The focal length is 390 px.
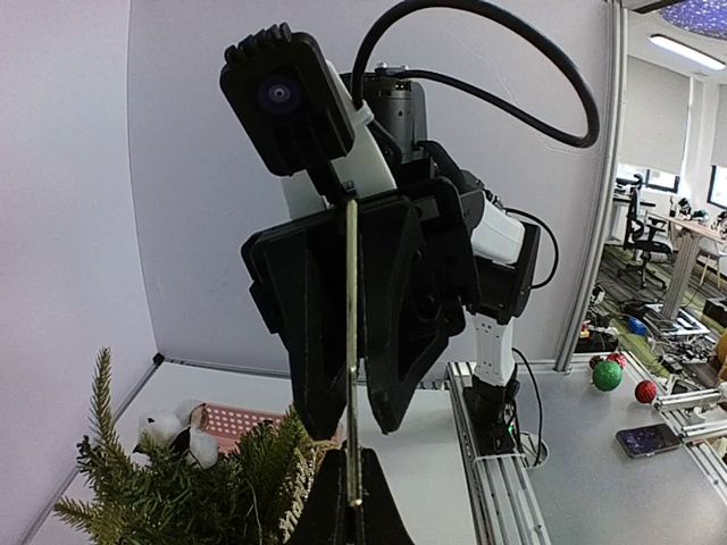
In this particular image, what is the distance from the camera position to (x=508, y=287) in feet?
1.528

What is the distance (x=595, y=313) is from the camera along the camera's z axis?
9.325 ft

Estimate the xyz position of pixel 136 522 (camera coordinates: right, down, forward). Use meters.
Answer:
(-0.121, 0.144, 0.160)

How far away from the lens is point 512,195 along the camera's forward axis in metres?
0.749

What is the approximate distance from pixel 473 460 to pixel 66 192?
0.887 metres

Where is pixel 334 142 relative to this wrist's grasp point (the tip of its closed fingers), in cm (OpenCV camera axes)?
(-0.7, -9.8, 4.4)

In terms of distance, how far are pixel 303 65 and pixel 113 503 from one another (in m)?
0.226

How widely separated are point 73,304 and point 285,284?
2.217 feet

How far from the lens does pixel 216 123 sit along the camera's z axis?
0.716 metres

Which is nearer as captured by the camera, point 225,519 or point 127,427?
point 225,519

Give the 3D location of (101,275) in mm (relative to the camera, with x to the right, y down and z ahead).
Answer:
(-514, 19, 677)

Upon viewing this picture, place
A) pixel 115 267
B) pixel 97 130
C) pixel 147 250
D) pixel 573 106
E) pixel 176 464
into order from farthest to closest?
pixel 147 250, pixel 115 267, pixel 573 106, pixel 97 130, pixel 176 464

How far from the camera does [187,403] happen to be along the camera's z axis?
304 mm

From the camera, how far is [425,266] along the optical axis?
153 mm

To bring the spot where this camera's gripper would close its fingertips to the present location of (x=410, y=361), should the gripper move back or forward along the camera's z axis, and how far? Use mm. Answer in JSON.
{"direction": "forward", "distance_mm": 43}

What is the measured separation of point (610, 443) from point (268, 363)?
0.810 metres

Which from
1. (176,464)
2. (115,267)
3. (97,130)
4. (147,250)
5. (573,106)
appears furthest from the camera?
(147,250)

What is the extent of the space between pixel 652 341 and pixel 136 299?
332.1 cm

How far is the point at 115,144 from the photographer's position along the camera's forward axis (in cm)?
68.4

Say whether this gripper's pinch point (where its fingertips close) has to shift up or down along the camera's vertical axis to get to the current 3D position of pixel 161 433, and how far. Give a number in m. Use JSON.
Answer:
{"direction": "down", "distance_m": 0.067}

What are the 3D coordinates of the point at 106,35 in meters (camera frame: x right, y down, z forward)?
(-0.497, -0.463, 0.573)

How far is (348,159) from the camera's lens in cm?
16.4

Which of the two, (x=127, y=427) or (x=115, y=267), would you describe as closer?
(x=127, y=427)

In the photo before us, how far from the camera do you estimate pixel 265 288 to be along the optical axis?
0.558 ft

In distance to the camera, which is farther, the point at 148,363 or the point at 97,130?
the point at 148,363

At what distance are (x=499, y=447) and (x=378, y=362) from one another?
0.681m

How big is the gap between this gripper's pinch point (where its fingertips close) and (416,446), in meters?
0.666
